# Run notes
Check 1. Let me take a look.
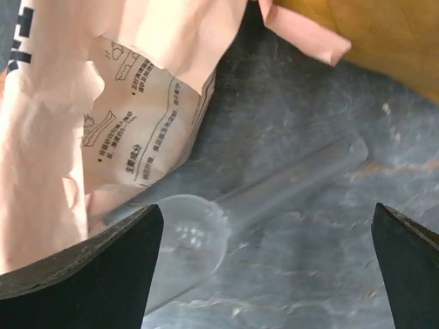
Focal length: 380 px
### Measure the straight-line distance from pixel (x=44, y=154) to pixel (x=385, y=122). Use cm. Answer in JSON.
{"value_cm": 22.7}

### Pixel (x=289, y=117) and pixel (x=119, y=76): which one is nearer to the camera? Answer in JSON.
{"value": "pixel (x=119, y=76)"}

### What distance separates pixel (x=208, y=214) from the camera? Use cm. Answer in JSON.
{"value_cm": 27.8}

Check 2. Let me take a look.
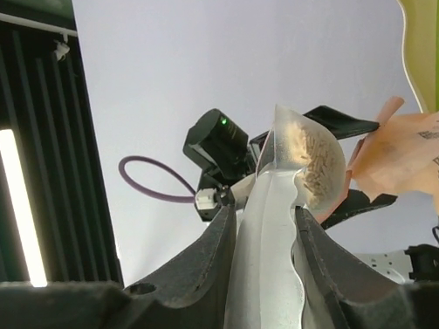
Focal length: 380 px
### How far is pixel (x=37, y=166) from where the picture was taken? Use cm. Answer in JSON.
{"value_cm": 244.5}

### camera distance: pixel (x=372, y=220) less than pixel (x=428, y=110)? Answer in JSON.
{"value": false}

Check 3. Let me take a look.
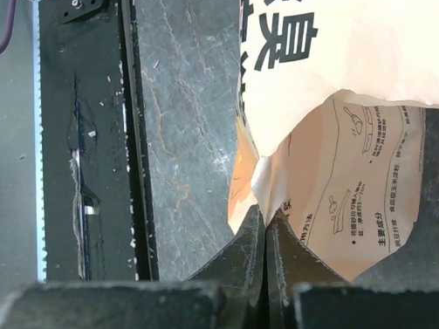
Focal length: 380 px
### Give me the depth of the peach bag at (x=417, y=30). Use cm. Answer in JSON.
{"value_cm": 10.7}

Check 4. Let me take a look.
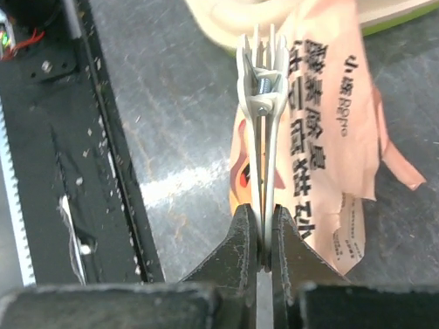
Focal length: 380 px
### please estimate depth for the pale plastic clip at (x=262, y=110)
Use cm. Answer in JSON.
{"value_cm": 14.4}

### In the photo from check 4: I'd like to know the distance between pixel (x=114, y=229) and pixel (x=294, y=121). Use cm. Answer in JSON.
{"value_cm": 26.6}

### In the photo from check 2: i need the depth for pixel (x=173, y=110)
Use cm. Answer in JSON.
{"value_cm": 103.3}

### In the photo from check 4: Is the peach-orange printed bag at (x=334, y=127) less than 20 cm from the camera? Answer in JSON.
{"value": false}

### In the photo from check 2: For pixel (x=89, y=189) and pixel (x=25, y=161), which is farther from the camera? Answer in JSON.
{"value": "pixel (x=89, y=189)"}

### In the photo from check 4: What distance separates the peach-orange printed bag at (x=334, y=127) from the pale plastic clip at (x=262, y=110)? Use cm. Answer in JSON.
{"value_cm": 17.7}

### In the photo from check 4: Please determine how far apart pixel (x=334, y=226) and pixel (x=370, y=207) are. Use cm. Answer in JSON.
{"value_cm": 16.3}

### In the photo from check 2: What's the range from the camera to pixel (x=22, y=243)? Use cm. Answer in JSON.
{"value_cm": 230.2}

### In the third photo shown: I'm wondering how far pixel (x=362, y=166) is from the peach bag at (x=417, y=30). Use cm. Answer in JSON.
{"value_cm": 8.3}

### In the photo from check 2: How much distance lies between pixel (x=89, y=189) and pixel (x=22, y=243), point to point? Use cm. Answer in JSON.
{"value_cm": 65.3}

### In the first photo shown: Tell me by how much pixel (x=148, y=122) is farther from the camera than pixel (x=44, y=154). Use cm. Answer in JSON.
{"value_cm": 5.3}

